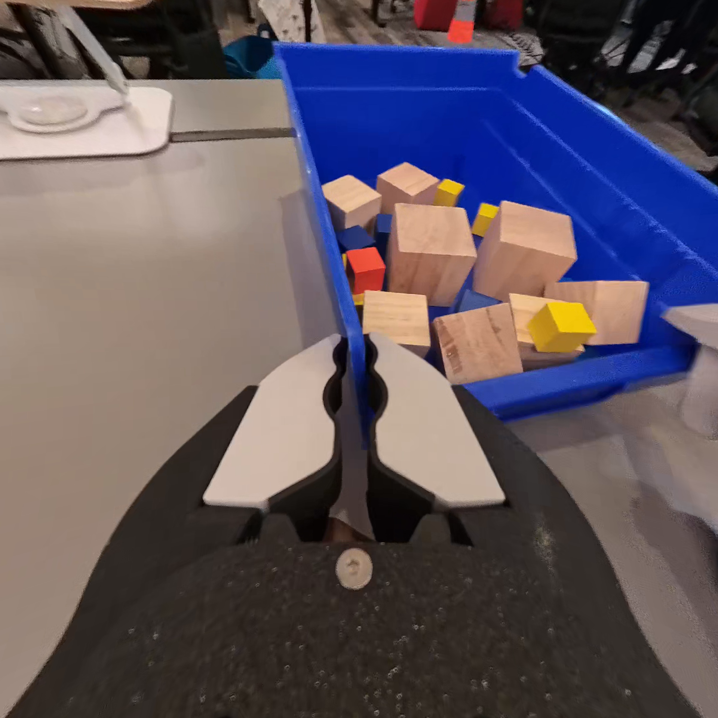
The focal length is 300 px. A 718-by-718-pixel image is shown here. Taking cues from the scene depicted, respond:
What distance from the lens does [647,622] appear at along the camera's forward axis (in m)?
0.14

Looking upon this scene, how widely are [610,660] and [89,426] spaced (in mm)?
228

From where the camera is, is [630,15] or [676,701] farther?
[630,15]

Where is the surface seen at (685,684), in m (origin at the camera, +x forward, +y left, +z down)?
(0.132, -0.143, 0.143)

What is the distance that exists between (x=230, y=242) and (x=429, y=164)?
0.22 m

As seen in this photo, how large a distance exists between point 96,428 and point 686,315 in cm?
32.6

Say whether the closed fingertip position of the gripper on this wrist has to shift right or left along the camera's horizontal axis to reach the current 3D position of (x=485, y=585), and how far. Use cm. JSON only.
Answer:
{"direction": "right", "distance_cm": 2.1}

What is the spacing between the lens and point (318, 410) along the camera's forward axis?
8.5cm

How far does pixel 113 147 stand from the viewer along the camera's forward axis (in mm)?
313

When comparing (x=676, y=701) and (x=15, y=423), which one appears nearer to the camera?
(x=676, y=701)

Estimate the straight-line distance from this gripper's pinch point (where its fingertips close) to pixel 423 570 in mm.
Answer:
105

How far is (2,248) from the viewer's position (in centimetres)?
23.6

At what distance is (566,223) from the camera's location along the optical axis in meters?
0.22

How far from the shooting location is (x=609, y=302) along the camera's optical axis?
18.2cm

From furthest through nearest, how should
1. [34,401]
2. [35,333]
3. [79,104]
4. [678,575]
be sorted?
[79,104], [35,333], [34,401], [678,575]

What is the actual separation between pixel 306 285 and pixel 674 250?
235 mm

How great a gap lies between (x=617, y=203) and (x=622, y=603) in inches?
9.72

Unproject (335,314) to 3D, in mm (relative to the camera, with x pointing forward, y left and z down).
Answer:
(222, 17, -33)

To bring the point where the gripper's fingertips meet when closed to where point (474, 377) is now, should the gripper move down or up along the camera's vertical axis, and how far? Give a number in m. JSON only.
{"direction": "down", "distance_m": 0.019}

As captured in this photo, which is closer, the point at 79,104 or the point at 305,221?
the point at 305,221

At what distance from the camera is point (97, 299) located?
0.714 ft

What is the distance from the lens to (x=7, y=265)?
0.747 ft

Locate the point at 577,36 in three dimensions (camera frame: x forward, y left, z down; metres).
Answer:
(1.832, -1.329, -1.963)

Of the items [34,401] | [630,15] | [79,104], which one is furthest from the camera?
[630,15]

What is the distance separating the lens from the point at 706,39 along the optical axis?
6.548ft

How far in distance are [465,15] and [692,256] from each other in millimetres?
1795

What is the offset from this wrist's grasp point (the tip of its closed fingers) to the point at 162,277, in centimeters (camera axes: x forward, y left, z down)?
(9.0, 15.0, -5.3)
